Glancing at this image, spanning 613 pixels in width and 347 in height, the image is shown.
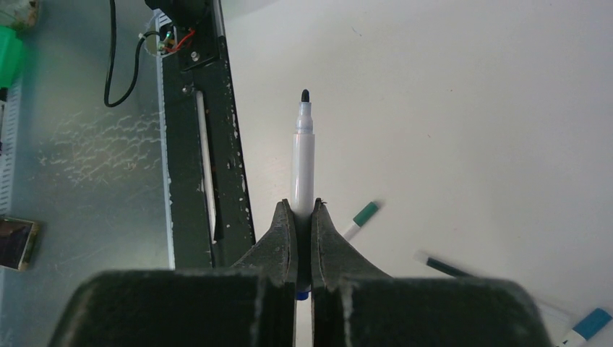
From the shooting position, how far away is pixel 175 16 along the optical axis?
0.478 m

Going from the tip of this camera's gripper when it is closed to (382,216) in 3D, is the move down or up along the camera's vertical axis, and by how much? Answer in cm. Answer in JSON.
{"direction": "down", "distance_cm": 3.2}

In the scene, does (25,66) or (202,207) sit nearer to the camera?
(202,207)

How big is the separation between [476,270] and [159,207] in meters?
0.415

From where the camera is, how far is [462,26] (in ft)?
1.251

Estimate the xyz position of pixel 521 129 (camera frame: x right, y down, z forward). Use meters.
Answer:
(0.229, -0.047, 0.334)

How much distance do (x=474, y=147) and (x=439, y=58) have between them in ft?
0.395

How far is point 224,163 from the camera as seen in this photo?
43.9cm

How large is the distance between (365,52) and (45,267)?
59.0 centimetres

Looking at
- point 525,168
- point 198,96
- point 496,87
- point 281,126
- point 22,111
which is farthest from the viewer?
point 22,111

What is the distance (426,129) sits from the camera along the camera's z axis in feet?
1.198

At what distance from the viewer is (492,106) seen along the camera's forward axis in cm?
34.8

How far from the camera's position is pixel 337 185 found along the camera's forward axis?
382mm

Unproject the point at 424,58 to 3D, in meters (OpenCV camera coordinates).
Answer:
(0.144, -0.144, 0.386)

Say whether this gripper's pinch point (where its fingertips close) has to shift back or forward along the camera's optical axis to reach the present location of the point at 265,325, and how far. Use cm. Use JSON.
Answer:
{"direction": "back", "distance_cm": 11.1}

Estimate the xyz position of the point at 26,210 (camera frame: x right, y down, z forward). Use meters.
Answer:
(-0.493, 0.065, 0.537)

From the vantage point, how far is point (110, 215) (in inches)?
18.77

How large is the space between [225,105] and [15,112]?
0.487 meters

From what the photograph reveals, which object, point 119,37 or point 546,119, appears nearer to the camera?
point 546,119

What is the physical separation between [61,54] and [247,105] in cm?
46.1

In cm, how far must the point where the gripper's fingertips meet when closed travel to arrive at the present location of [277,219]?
3.2

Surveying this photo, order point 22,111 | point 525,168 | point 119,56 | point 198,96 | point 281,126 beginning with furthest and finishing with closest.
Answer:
point 22,111 > point 119,56 > point 198,96 > point 281,126 > point 525,168

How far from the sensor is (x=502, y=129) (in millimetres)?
340

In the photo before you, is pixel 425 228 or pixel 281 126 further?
pixel 281 126

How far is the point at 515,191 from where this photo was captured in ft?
1.055

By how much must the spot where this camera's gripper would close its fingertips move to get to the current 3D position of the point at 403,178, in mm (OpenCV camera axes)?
(111, -12, 210)

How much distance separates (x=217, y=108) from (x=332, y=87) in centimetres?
17.5
